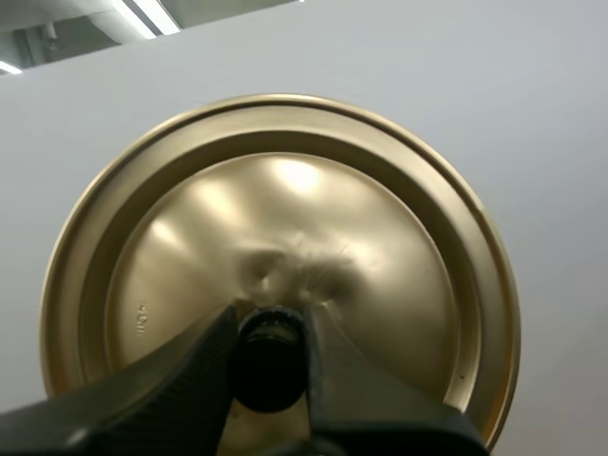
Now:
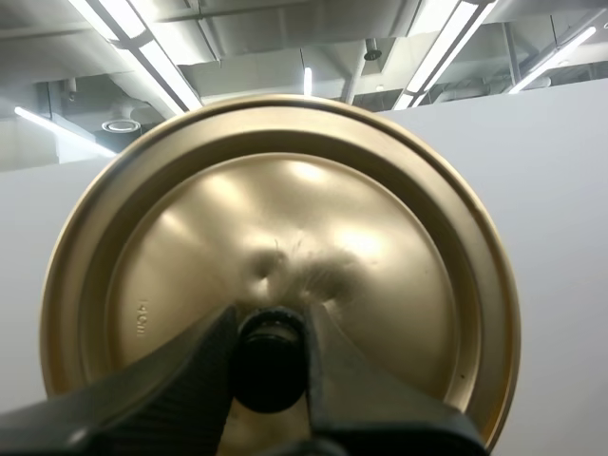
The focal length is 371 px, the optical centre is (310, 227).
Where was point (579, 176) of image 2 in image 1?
out of view
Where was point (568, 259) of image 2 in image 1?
out of view
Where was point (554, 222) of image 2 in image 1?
out of view
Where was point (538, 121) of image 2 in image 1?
out of view
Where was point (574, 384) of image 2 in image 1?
out of view
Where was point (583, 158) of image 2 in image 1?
out of view
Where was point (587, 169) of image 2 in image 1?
out of view
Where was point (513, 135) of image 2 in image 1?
out of view
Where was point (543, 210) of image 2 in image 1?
out of view
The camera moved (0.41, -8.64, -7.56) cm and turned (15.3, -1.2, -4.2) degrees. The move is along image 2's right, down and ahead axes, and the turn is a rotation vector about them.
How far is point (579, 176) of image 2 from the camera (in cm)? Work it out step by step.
In image 1: out of view, so can't triangulate
Depth by eye ≈ 47.9 cm
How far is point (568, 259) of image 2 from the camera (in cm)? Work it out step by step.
In image 1: out of view, so can't triangulate
Depth by eye ≈ 43.6 cm
